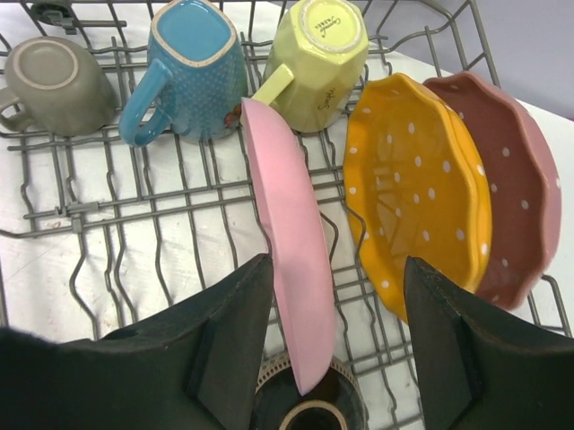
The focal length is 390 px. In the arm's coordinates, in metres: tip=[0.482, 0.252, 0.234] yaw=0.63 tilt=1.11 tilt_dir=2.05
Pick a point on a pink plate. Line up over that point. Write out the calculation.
Pink plate: at (285, 199)
Spot straight below the gripper: (313, 269)
Error right in the picture ≈ -0.015 m
Error up in the picture ≈ 0.032 m
Picture right, in the arm's axes = (cos(yaw), sin(yaw)) = (cos(0.63), sin(0.63)) = (0.808, 0.589)
Picture up, in the arm's axes = (-sin(yaw), cos(yaw)) = (-0.589, 0.808)
Move = error right × picture right + error up × picture up = -0.015 × (0.808, 0.589) + 0.032 × (-0.589, 0.808) = (-0.031, 0.017) m
Target = tip + move = (0.482, 0.252) + (-0.031, 0.017) = (0.451, 0.269) m
Distance to move = √((-0.031)² + 0.017²) = 0.035 m
Lined up to begin with (within 0.02 m)? 0.035 ≥ 0.02, so no
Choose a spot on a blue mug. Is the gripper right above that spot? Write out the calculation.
Blue mug: at (193, 81)
Spot straight below the gripper: (313, 269)
Error right in the picture ≈ -0.069 m
Error up in the picture ≈ 0.137 m
Picture right, in the arm's axes = (cos(yaw), sin(yaw)) = (cos(0.63), sin(0.63)) = (0.808, 0.589)
Picture up, in the arm's axes = (-sin(yaw), cos(yaw)) = (-0.589, 0.808)
Move = error right × picture right + error up × picture up = -0.069 × (0.808, 0.589) + 0.137 × (-0.589, 0.808) = (-0.136, 0.070) m
Target = tip + move = (0.482, 0.252) + (-0.136, 0.070) = (0.346, 0.322) m
Distance to move = √((-0.136)² + 0.070²) = 0.153 m
Lined up (within 0.02 m)? 0.153 ≥ 0.02, so no
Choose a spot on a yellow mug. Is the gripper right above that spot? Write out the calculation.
Yellow mug: at (320, 48)
Spot straight below the gripper: (313, 269)
Error right in the picture ≈ 0.017 m
Error up in the picture ≈ 0.164 m
Picture right, in the arm's axes = (cos(yaw), sin(yaw)) = (cos(0.63), sin(0.63)) = (0.808, 0.589)
Picture up, in the arm's axes = (-sin(yaw), cos(yaw)) = (-0.589, 0.808)
Move = error right × picture right + error up × picture up = 0.017 × (0.808, 0.589) + 0.164 × (-0.589, 0.808) = (-0.083, 0.143) m
Target = tip + move = (0.482, 0.252) + (-0.083, 0.143) = (0.399, 0.395) m
Distance to move = √((-0.083)² + 0.143²) = 0.165 m
Lined up (within 0.02 m)? 0.165 ≥ 0.02, so no
